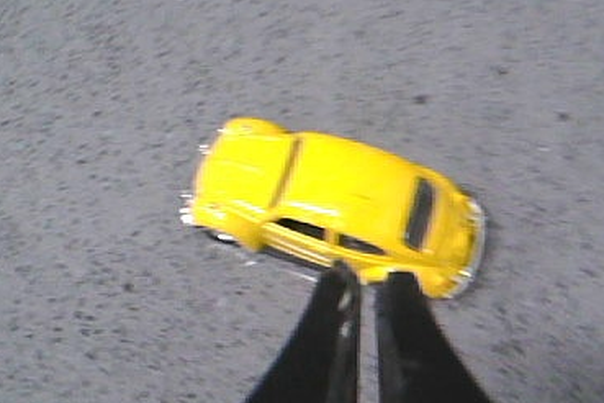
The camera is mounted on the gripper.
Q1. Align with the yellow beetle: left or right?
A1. left

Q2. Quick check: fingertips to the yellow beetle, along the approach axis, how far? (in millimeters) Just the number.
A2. 151

